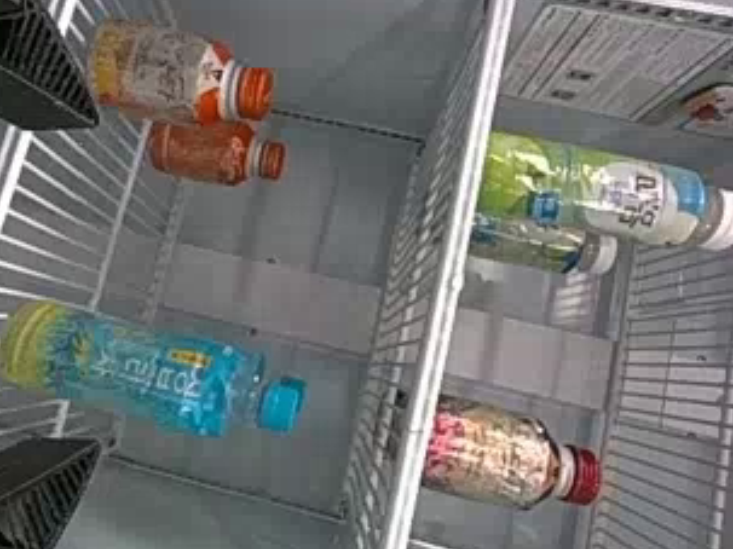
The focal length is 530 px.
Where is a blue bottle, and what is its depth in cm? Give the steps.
Position in the image: (185, 383)
Endpoints: (2, 340), (298, 410)
Span in the image = √((298 − 2)² + (410 − 340)²) = 304 px
Physical span ≈ 20.6 cm
Distance = focal length × physical span ÷ span in the image = 530 × 20.6 ÷ 304 = 35.9 cm
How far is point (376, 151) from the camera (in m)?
0.688
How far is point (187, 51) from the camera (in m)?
0.363
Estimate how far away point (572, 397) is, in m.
0.615
